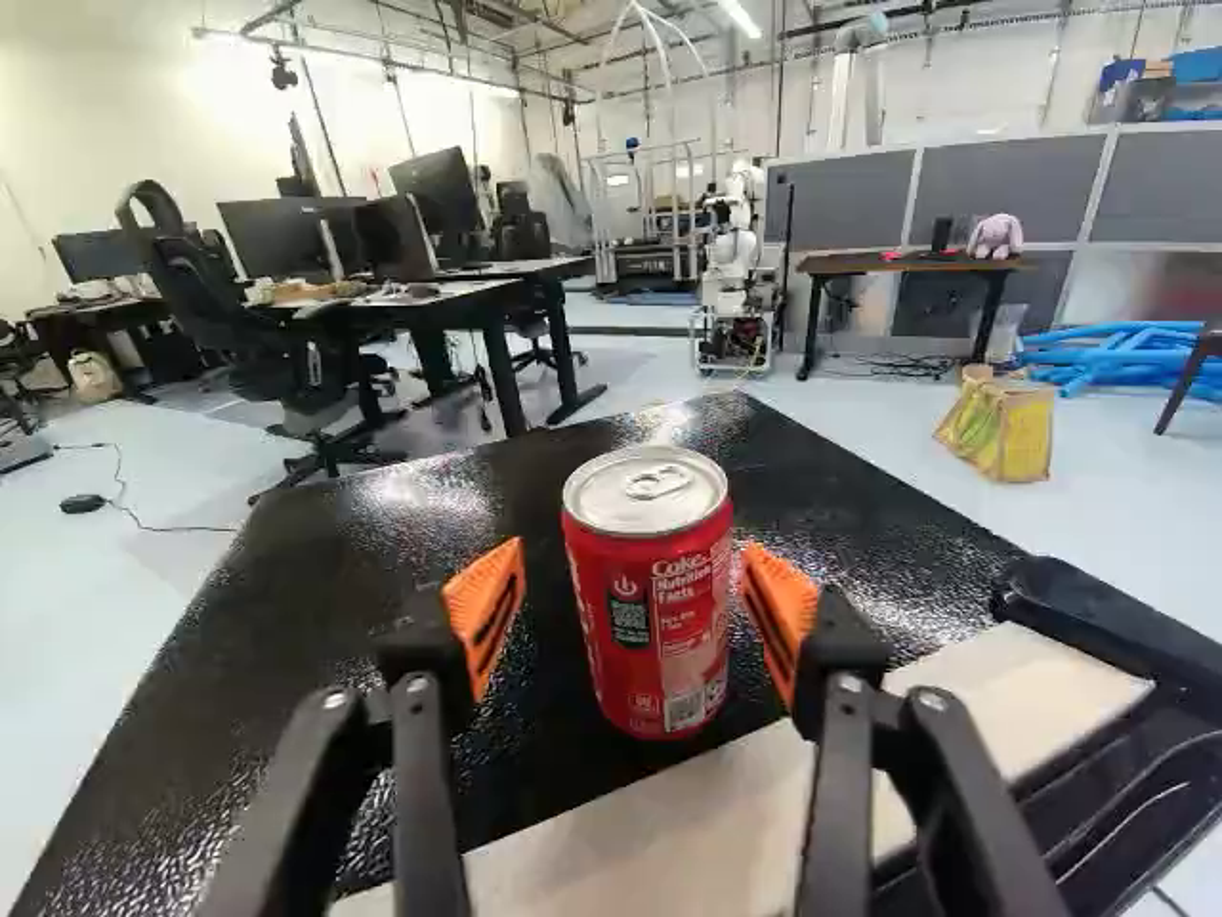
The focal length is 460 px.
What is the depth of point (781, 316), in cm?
300.7
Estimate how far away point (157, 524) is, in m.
1.91
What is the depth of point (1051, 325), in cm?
262.0
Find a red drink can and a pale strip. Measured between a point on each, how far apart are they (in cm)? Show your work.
Red drink can: pixel (653, 619), depth ≈ 14.5 cm
Pale strip: pixel (669, 841), depth ≈ 15.2 cm
Gap across the image ≈ 7.7 cm
Depth gap = 15.2 - 14.5 = 0.7 cm
Straight-line distance = sqrt(gap across the image^2 + depth gap^2) = sqrt(7.7^2 + 0.7^2) = 7.7 cm
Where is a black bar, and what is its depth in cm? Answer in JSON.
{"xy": [1098, 619], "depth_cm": 19.4}
